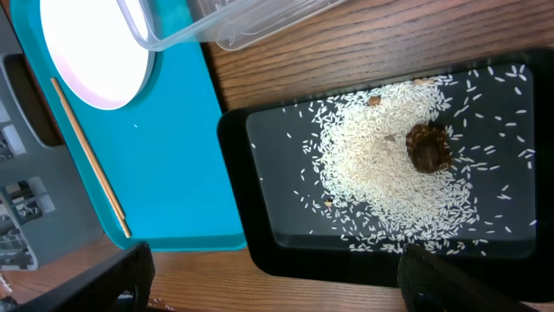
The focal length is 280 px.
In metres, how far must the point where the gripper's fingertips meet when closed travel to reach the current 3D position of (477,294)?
0.056

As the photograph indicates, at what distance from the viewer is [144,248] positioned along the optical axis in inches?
3.59

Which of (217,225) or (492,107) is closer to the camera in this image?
(492,107)

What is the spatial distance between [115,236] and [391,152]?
0.446 meters

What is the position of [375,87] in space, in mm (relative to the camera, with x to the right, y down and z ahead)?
(88, -59, 245)

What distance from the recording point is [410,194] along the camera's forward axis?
25.9cm

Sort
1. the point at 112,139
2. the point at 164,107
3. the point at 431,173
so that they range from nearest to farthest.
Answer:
the point at 431,173 < the point at 164,107 < the point at 112,139

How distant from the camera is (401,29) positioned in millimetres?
228

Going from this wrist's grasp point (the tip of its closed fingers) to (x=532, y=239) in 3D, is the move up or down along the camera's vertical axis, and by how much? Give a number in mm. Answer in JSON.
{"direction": "down", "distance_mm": 36}

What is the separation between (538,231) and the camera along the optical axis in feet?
0.747

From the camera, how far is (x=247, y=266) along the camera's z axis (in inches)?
14.94

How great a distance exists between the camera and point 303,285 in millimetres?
349

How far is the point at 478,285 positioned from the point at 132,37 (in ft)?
1.260

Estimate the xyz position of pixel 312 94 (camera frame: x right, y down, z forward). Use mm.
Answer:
(37, -58, 271)

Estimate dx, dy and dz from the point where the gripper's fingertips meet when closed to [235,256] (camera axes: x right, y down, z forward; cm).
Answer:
(-5.3, 10.3, 28.7)

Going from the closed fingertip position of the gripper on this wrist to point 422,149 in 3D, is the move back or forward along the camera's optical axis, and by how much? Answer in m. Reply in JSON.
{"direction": "forward", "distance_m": 0.130}

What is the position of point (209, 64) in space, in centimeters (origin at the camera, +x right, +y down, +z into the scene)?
(-7.3, -10.0, 31.1)

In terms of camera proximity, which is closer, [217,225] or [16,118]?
[217,225]

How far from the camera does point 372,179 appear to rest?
269 mm

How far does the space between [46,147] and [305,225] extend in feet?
1.381

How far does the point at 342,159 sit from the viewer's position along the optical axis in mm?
276

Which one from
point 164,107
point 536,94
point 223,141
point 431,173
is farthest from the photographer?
point 164,107

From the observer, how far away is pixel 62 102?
42.7cm

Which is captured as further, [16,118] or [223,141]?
[16,118]

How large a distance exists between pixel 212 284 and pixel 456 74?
40.3 cm

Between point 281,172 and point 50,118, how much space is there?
400 mm

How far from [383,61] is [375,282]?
0.679 ft
